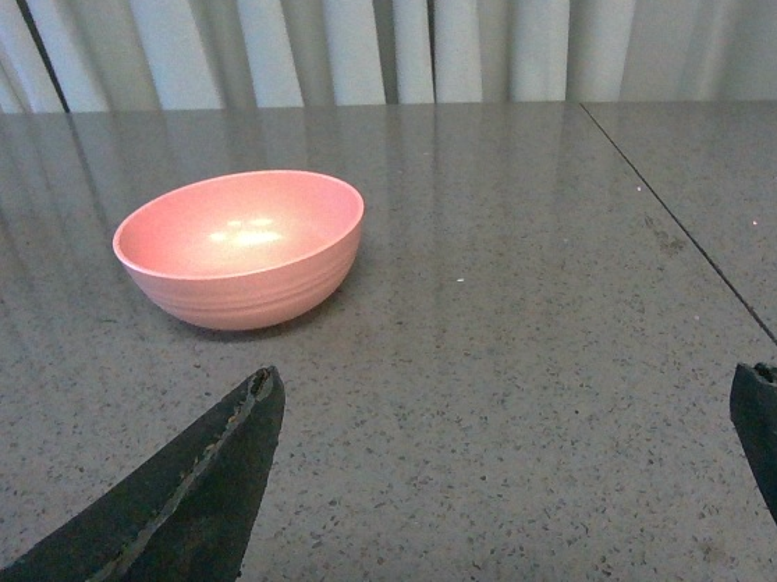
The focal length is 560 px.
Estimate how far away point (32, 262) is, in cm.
38.1
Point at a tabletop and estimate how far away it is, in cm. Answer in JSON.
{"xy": [683, 227], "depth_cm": 41.9}
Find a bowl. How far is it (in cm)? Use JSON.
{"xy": [240, 249], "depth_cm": 36.8}
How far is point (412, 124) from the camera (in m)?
0.634
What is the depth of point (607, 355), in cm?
29.1
